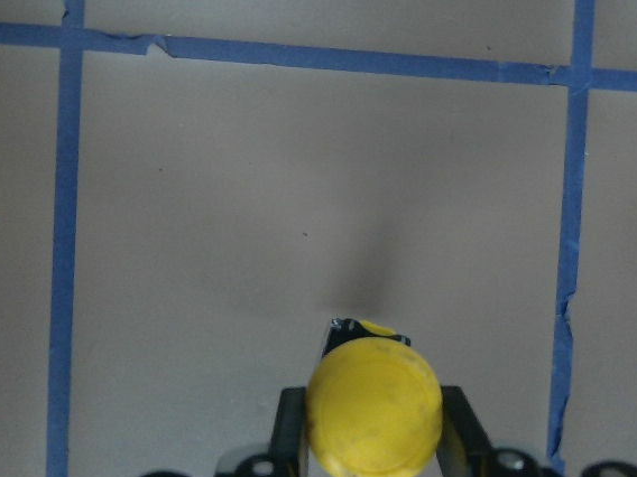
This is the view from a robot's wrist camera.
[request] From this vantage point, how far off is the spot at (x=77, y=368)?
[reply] 24.6 cm
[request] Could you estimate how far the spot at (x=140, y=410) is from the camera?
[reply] 24.8 cm
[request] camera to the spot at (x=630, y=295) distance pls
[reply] 24.8 cm
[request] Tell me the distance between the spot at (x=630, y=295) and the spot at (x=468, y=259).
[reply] 8.3 cm
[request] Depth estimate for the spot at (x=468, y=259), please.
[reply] 24.7 cm
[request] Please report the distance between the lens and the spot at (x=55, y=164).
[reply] 24.2 cm
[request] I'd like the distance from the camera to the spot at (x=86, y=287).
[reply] 24.5 cm
